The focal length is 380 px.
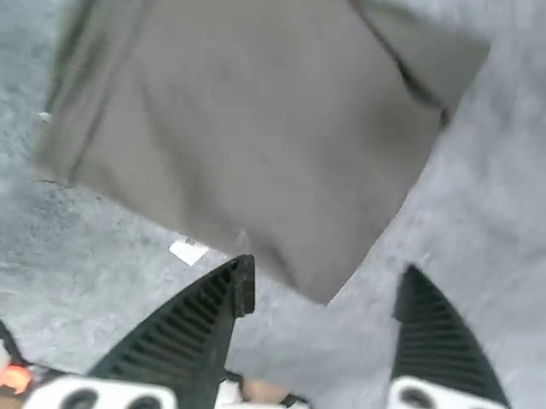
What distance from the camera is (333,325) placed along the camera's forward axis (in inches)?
10.07

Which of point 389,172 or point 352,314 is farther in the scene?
point 352,314

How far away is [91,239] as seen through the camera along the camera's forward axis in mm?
232

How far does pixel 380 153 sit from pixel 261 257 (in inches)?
3.66

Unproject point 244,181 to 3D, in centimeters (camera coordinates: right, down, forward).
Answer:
(-2.1, -1.3, 21.6)

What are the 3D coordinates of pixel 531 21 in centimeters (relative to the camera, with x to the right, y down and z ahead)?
(12.0, -8.8, 18.3)

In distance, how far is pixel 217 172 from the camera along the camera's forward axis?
21.4 centimetres

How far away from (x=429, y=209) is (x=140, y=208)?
0.17m

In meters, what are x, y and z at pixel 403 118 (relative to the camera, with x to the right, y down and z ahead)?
(0.064, -0.045, 0.201)

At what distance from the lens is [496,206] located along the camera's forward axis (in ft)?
0.72

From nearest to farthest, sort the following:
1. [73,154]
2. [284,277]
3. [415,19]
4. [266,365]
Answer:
1. [415,19]
2. [73,154]
3. [284,277]
4. [266,365]

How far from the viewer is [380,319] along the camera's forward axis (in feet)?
0.83

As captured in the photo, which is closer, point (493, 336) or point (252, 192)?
point (252, 192)

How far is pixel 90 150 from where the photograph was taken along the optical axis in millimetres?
210

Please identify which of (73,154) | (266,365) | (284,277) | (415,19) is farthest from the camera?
(266,365)

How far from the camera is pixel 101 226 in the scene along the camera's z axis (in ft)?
0.75

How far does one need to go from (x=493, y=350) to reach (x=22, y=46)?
13.15 inches

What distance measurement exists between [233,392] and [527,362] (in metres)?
0.21

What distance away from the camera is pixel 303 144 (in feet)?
0.68

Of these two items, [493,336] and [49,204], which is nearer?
[49,204]

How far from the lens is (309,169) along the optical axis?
212 mm

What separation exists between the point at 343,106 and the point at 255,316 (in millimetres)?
145

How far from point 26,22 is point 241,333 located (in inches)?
8.40
